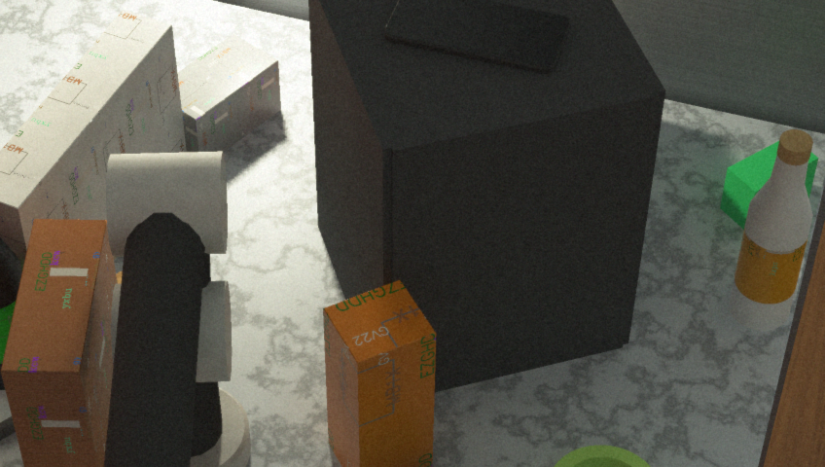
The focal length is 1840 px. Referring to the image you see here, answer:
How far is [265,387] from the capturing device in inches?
69.24

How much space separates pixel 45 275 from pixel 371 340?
0.285 metres

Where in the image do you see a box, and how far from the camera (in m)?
(228,94), 1.934 m

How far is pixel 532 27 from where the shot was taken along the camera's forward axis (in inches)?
62.99

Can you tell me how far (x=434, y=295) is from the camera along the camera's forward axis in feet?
5.422

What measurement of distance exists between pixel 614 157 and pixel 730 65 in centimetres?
44.9

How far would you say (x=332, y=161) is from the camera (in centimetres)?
174.4

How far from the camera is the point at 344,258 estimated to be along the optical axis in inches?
70.42

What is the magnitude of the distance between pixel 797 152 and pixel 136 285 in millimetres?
604

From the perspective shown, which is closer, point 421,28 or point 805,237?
point 421,28

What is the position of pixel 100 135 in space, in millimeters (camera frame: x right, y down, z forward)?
(-298, -93, 1755)

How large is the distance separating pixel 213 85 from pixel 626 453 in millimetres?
612

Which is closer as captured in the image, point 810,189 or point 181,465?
point 181,465

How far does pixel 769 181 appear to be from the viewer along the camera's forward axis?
1.707 metres

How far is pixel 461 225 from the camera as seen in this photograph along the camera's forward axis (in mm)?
1596

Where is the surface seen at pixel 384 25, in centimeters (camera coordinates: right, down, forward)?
(-2.4, -18.2, 161.3)

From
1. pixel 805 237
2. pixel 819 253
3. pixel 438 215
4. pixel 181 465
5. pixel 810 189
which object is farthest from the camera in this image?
pixel 819 253

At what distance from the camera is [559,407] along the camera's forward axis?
174.6 cm
